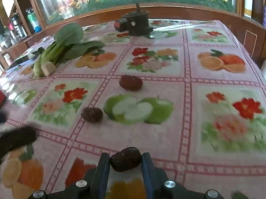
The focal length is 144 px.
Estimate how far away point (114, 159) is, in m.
0.12
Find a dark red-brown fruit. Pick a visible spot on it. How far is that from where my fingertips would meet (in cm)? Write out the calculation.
Where the fingertips would meet: at (124, 159), depth ≈ 12.9 cm
Dark red-brown fruit: at (126, 162), depth ≈ 11.2 cm
Ahead = object depth - fingertip depth = 11.2 - 12.9 = -1.7 cm
Right of the fingertips ≈ 0.1 cm
Down from the fingertips ≈ -0.2 cm
Distance = sqrt(ahead^2 + right^2 + down^2) = sqrt((-1.7)^2 + 0.1^2 + (-0.2)^2) = 1.7 cm
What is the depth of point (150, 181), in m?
0.08
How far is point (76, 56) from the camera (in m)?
0.30
